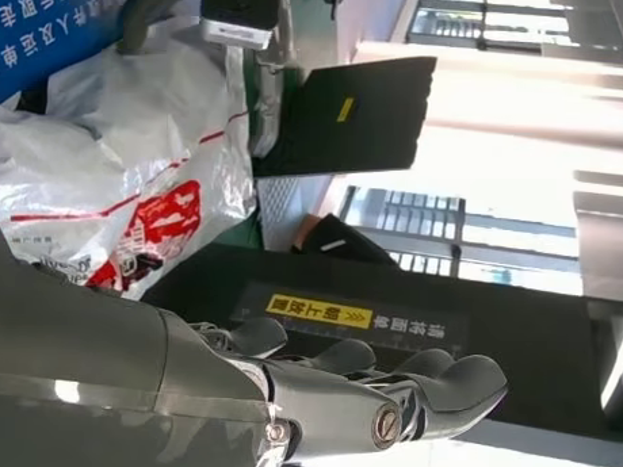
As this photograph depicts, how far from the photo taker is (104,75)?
39.8 centimetres

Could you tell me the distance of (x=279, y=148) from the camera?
2.784ft

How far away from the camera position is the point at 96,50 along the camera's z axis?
409 mm

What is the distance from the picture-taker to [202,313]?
0.514 metres

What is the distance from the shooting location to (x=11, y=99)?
341mm

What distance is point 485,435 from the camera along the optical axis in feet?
1.361

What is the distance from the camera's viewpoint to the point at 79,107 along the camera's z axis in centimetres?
38.1

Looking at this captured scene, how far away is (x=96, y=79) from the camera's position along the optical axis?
15.50 inches
